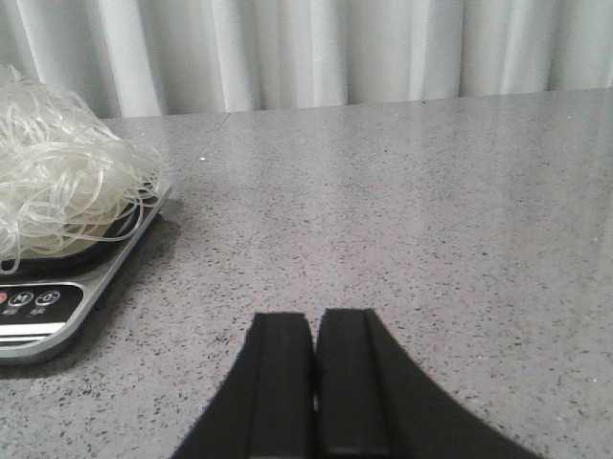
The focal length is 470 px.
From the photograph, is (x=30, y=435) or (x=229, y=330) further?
(x=229, y=330)

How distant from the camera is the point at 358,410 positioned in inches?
3.03

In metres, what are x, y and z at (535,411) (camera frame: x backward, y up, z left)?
(-0.200, -0.081, -0.097)

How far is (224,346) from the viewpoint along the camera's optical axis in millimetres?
244

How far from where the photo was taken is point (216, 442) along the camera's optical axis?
67 millimetres

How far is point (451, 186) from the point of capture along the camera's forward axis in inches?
16.03

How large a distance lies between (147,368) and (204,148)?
35.1 cm

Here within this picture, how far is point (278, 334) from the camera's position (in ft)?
0.316

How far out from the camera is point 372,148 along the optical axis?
51.0 cm

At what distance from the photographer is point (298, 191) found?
0.417 meters

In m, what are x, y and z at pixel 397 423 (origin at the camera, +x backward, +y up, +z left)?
(-0.070, -0.030, -0.014)

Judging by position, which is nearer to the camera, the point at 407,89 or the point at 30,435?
the point at 30,435

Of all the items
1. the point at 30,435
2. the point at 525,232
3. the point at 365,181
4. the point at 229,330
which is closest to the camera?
the point at 30,435

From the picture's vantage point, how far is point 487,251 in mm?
312

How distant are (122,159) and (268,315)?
0.803 ft

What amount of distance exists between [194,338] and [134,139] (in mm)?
417

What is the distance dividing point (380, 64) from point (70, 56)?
0.451 m

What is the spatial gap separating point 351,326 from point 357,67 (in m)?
0.651

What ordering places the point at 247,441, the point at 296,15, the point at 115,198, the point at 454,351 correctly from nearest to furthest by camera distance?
the point at 247,441
the point at 454,351
the point at 115,198
the point at 296,15

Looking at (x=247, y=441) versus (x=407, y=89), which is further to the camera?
(x=407, y=89)

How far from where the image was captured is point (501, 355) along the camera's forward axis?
0.229m

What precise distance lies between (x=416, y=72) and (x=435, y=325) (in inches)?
20.22

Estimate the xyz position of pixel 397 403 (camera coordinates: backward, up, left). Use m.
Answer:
(-0.073, -0.028, -0.015)
